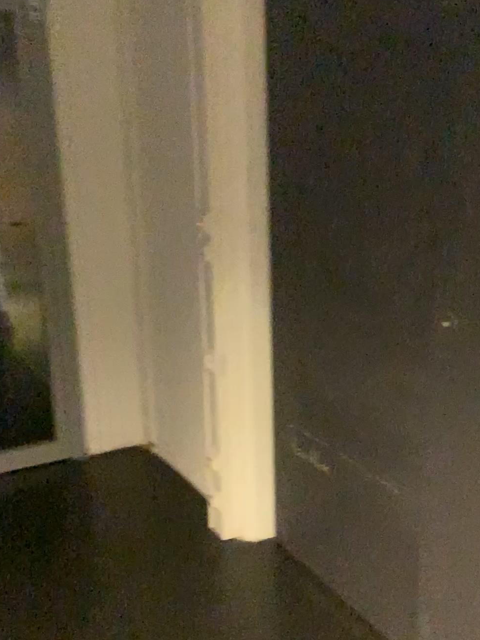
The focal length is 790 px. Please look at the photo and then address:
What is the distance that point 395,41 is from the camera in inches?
76.0

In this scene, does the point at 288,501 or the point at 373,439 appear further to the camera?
the point at 288,501

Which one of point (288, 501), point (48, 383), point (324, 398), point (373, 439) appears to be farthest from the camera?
point (48, 383)

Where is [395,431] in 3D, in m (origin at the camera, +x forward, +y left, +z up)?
(2.13, -0.42, -0.31)

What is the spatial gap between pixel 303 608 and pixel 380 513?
0.49m

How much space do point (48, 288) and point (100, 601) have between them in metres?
1.53

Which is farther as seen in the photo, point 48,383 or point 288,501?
point 48,383

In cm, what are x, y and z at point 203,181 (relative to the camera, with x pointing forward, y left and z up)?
(271, 12, 47)

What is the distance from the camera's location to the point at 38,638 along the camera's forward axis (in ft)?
7.88

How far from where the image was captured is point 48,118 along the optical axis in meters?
3.39

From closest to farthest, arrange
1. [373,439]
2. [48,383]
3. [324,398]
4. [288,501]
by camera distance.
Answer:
1. [373,439]
2. [324,398]
3. [288,501]
4. [48,383]

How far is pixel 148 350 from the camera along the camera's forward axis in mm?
3620

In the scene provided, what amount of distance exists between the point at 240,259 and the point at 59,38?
55.2 inches

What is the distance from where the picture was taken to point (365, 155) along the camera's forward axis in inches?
82.9

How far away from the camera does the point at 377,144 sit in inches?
80.9

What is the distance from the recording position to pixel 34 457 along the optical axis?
12.1 feet

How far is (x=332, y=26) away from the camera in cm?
217

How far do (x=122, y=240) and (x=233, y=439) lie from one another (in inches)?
47.5

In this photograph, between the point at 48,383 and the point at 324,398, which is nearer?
the point at 324,398

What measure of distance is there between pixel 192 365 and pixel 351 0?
1.57 meters

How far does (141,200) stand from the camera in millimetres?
3450

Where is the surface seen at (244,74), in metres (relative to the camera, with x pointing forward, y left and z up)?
(2.54, -0.01, 0.78)

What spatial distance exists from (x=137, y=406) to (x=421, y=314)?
2126mm
